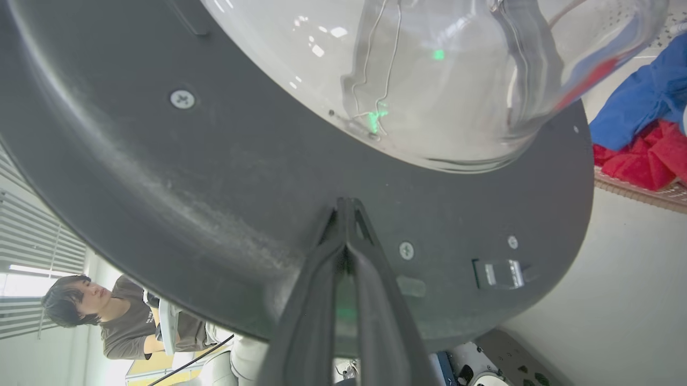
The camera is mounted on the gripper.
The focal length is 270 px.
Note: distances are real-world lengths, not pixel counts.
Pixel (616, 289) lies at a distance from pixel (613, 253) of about 5.9 cm.
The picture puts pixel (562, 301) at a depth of 49.5 cm.
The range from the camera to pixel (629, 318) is 40.5 cm.
